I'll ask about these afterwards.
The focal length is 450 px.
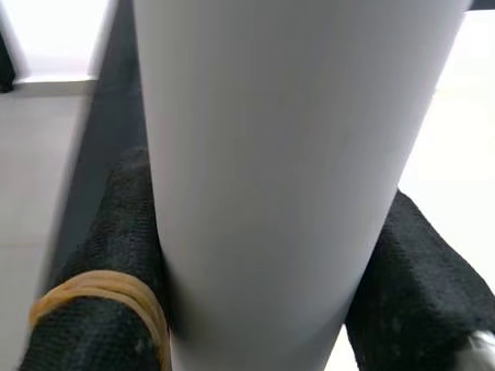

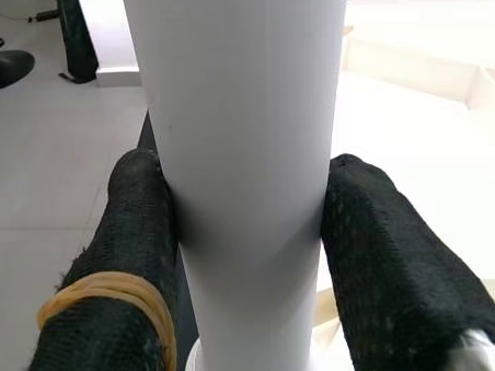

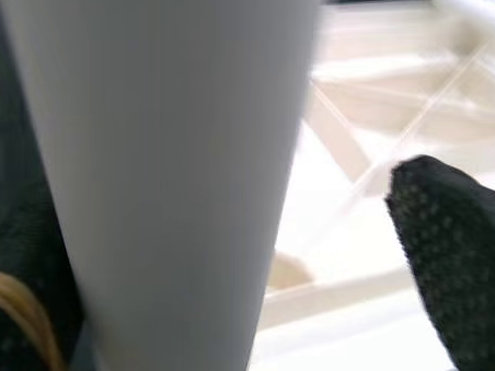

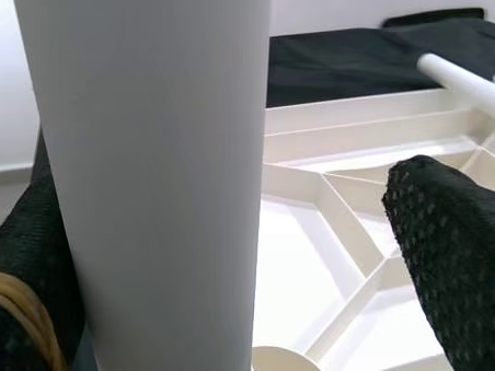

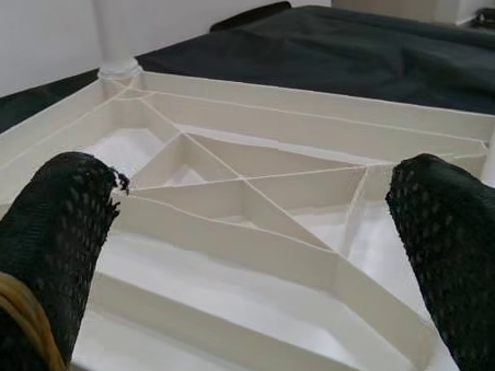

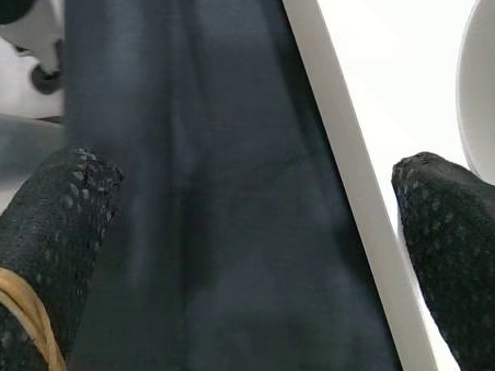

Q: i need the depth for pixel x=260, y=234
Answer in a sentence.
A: It's 16.0 cm away.
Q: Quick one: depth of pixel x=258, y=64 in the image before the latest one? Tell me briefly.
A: 60.0 cm, roughly.
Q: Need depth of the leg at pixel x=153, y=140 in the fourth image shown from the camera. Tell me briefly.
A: Somewhere near 5.7 cm.
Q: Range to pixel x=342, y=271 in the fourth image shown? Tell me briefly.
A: 31.9 cm from the camera.
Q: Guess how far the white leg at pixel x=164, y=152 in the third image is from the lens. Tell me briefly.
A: Roughly 5.4 cm from the viewpoint.
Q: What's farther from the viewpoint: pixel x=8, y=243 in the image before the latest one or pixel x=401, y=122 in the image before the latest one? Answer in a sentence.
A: Pixel x=401, y=122 in the image before the latest one is more distant.
